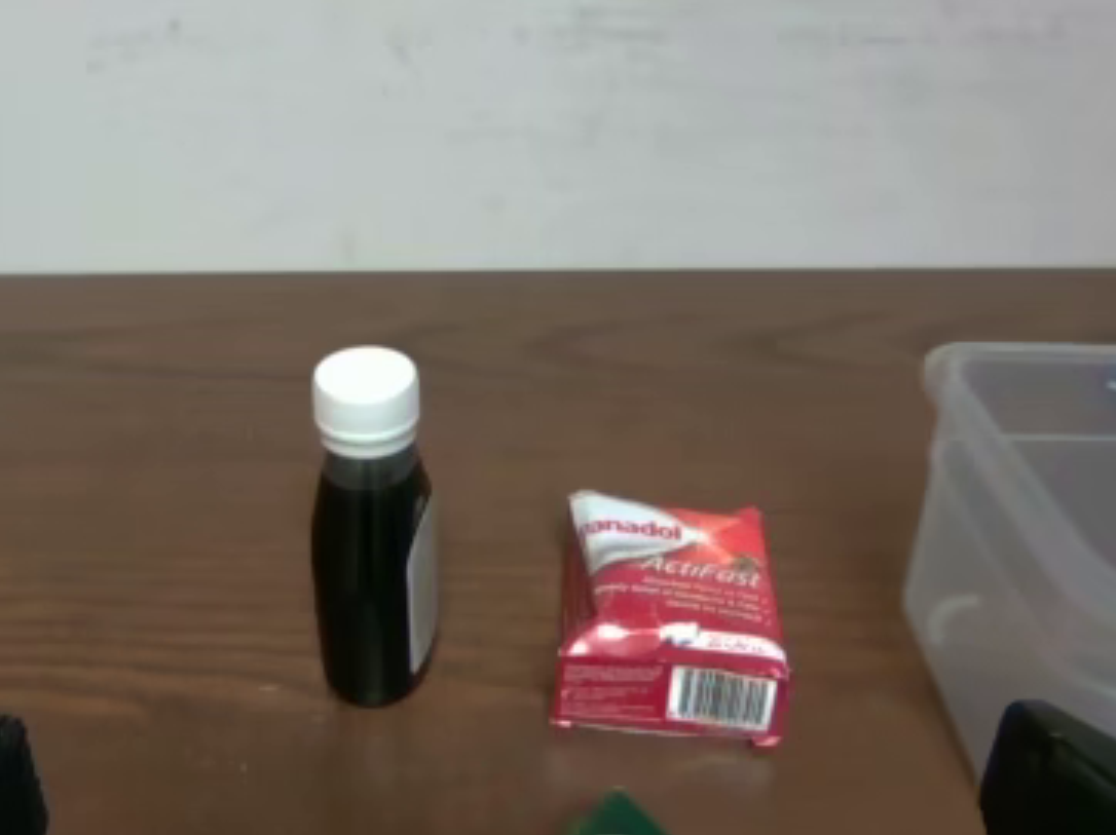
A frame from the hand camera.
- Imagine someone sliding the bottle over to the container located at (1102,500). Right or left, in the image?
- right
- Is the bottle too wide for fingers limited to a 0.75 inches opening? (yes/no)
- yes
